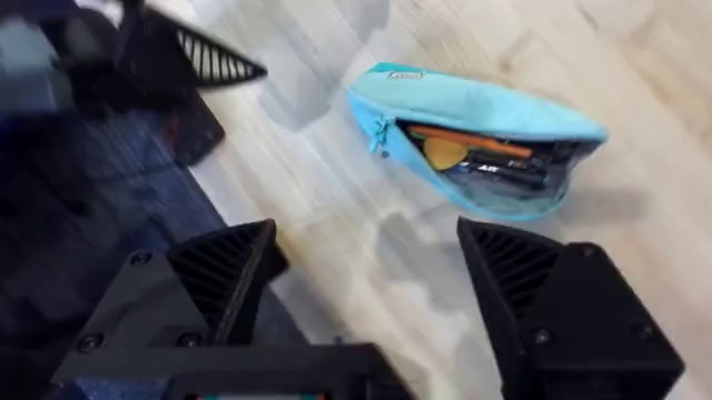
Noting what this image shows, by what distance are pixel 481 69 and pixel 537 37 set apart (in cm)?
6.0

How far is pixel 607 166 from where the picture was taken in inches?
15.38

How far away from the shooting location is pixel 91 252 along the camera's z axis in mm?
1653

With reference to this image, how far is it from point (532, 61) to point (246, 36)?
0.321 m

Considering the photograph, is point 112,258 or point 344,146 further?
point 112,258

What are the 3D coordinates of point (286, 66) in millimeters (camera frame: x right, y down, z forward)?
(-86, -149, 472)

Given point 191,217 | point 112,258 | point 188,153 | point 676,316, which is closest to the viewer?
point 676,316

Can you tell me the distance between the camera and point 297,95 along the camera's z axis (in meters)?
0.471

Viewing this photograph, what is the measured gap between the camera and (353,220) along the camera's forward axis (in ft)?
1.522

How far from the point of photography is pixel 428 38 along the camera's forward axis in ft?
1.404

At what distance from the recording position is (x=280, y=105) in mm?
478

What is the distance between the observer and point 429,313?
17.61 inches

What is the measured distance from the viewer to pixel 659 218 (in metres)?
0.382

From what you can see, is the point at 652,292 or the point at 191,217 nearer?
the point at 652,292

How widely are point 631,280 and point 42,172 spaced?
2047 millimetres

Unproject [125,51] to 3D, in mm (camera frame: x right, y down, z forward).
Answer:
(-160, -97, 275)

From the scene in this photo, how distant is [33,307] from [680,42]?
2292mm

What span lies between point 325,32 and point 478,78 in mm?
177

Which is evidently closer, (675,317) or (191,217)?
(675,317)

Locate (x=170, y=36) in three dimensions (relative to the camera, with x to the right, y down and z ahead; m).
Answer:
(-0.131, -0.110, 0.281)

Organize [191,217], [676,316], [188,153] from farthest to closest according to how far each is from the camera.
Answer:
[191,217] → [188,153] → [676,316]

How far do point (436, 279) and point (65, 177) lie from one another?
177.5 centimetres

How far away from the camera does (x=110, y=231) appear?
1.618m
